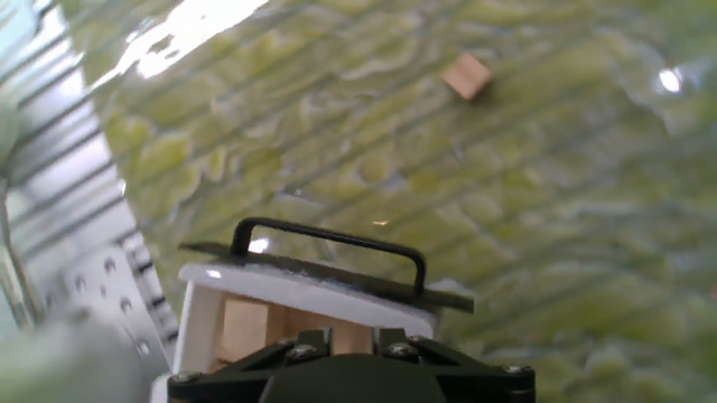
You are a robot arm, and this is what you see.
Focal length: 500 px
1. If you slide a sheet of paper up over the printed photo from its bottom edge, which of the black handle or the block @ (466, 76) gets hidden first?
the black handle
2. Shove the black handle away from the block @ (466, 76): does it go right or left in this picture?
left
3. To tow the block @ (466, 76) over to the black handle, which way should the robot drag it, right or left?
left
